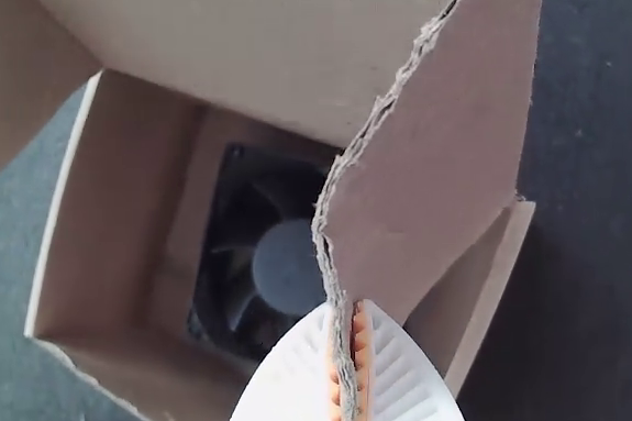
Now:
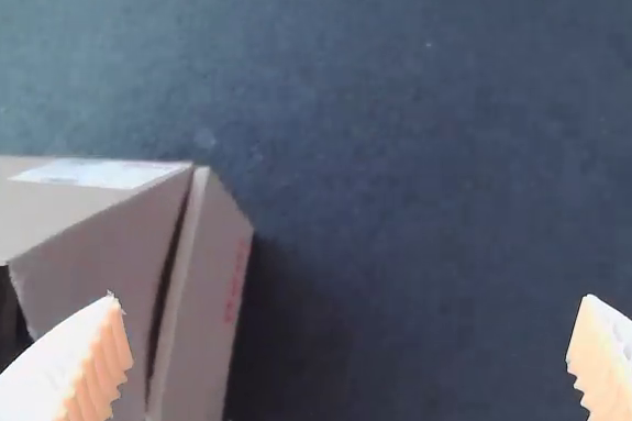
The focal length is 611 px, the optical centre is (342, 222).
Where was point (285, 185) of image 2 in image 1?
[566, 140]
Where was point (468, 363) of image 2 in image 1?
out of view
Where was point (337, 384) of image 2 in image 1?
[596, 388]
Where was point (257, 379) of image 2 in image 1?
[510, 376]
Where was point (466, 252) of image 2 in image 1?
out of view
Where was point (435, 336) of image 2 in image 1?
out of view
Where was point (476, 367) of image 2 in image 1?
out of view
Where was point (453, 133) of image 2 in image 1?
out of view
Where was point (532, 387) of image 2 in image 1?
out of view
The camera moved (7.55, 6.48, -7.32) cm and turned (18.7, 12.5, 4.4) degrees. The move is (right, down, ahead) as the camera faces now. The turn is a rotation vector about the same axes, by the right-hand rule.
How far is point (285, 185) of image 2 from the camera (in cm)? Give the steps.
Same point in image 1: (566, 140)
Lens distortion: too large to triangulate
Depth by eye ~ 34.1 cm
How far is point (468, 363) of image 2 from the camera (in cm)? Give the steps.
Same point in image 1: out of view, so can't triangulate
Depth by eye ~ 30.1 cm
